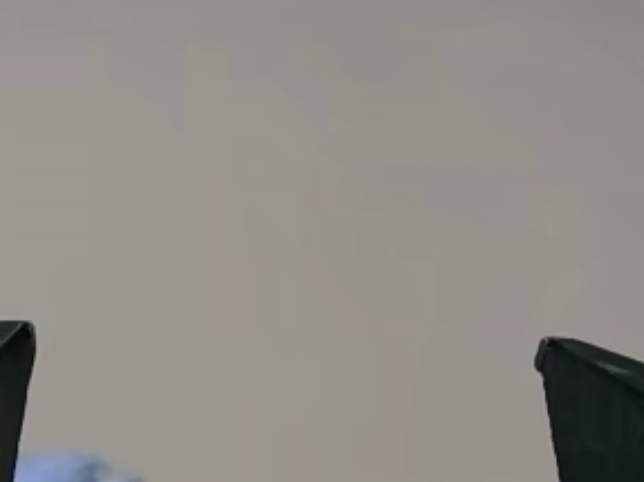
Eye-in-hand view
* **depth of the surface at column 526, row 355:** 24.4 cm
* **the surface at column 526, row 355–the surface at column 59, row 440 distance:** 12.6 cm
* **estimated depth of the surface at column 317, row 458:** 21.6 cm
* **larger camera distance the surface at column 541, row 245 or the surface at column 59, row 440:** the surface at column 541, row 245
